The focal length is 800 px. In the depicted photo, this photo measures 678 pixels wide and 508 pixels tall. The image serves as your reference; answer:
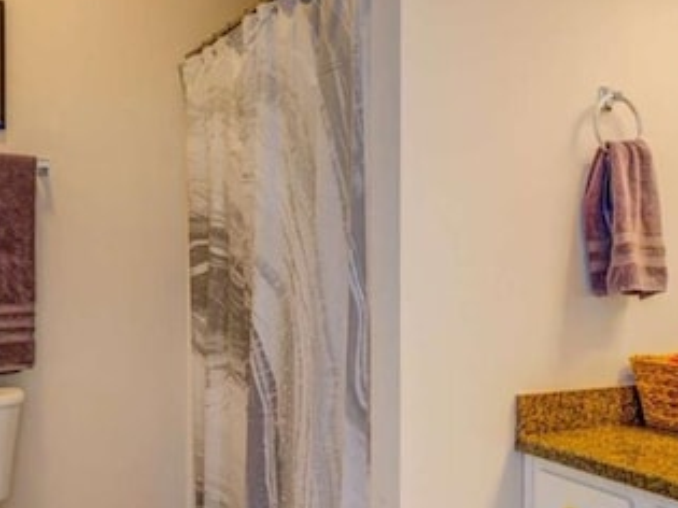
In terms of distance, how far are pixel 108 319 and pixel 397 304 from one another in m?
1.64

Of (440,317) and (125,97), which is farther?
(125,97)

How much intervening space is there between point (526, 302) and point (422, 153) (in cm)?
40

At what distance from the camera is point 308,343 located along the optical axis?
2041 mm

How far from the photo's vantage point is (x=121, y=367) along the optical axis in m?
2.94

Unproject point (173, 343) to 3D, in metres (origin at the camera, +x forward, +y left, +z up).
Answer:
(3.03, 0.62, -0.34)

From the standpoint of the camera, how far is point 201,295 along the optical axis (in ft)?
9.31

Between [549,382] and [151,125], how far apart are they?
187 cm

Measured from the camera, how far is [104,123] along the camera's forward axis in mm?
2946

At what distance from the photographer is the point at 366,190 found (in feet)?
5.92

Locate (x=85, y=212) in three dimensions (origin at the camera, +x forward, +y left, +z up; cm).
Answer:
(289, 90, 14)

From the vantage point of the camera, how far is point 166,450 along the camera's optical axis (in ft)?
9.85

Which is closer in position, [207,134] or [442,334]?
[442,334]

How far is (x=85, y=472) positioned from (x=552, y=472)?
1874 millimetres

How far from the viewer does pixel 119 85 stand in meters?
2.98

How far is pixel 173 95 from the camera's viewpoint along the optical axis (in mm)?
3064

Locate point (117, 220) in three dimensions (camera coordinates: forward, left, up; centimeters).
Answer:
(295, 80, 12)

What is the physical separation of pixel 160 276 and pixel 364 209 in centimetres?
141

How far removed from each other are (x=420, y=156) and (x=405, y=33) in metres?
0.24

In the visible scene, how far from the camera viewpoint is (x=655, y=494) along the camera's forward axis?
1.38 m

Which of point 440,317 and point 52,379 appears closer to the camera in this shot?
point 440,317
